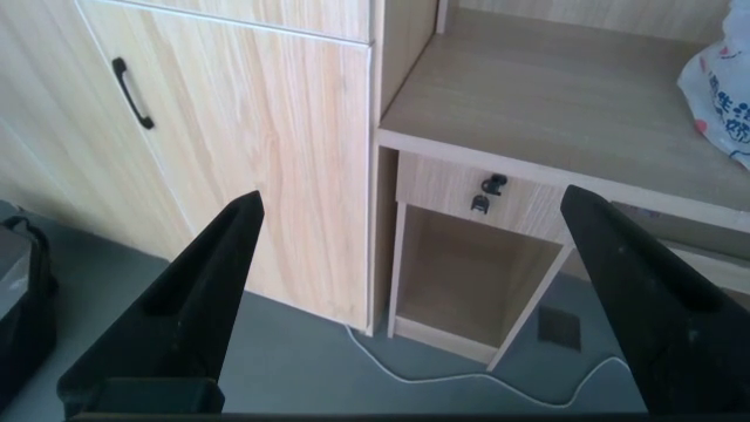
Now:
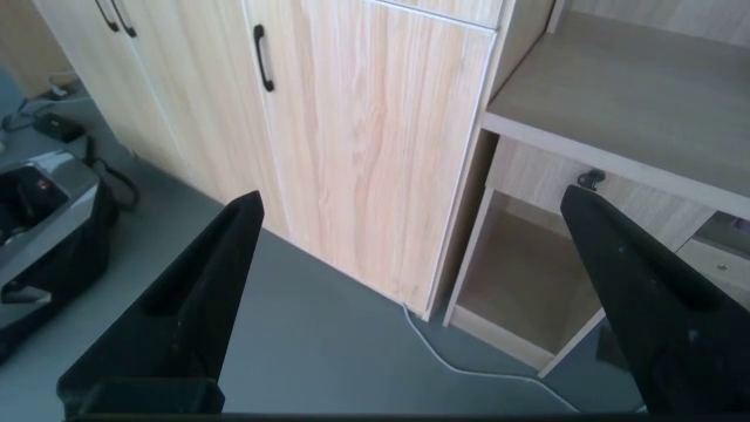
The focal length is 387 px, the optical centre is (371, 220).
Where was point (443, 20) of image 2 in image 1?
[314, 38]
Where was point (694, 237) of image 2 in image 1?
hidden
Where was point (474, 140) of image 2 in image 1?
[374, 157]
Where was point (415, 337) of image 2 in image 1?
[362, 355]
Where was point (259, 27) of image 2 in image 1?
[119, 61]
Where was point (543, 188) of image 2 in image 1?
[451, 197]
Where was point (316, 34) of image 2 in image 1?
[184, 63]
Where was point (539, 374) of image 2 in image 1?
[488, 368]
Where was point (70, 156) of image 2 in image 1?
out of view
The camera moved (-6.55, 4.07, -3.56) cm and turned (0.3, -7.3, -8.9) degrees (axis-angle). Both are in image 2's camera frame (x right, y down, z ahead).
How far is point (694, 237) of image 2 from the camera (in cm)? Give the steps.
Same point in image 1: hidden, so can't triangulate
Depth ~ 50.3 cm
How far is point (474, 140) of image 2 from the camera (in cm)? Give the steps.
Same point in image 1: (374, 157)
Lens distortion: small
Corrected for the turn = (374, 157) rotated by (-0.3, 7.3, 8.9) degrees = (433, 163)
Disparity in x = 433 - 474 = -41 px
Pixels from centre = 433 - 371 = 62 px
Depth = (focal length * move right - pixels from centre * move ahead) / disparity = (387 * (-6.55) - 62 * (-3.56)) / (-41) = (-2534.85 - (-220.72)) / (-41) = -2314.13 / (-41) = 56.4 cm
